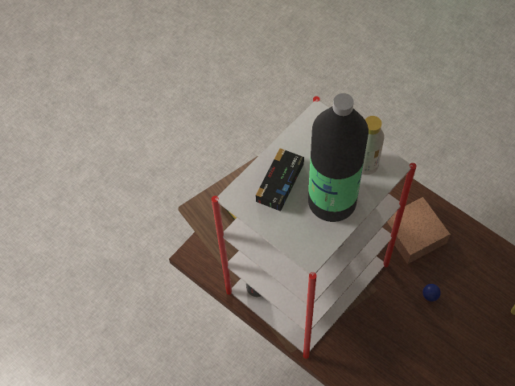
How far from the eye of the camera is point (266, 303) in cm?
188.1

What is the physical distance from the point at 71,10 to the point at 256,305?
170.4cm

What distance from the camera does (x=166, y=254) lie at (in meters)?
2.63

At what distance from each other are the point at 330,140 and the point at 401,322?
2.409ft

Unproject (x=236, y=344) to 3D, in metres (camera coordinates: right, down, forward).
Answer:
(-0.061, 0.454, 2.480)

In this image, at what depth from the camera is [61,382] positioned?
8.004 feet

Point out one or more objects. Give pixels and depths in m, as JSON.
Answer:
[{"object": "bottle", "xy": [336, 160], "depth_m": 1.286}, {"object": "box", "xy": [279, 179], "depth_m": 1.487}]

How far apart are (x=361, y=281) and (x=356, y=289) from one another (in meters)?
0.03

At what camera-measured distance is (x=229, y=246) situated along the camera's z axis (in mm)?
1958

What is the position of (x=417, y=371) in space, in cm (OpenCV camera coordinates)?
(34.8, 38.8, 180.4)

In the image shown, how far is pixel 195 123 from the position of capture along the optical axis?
2.86 meters

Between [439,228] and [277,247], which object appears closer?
[277,247]

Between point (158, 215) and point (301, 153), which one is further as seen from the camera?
point (158, 215)

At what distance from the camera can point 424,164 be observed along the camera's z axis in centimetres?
275.8

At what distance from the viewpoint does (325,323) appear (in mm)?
1854

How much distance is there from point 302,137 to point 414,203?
493 millimetres

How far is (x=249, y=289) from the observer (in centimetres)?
186.5

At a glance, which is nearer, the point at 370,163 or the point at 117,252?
the point at 370,163
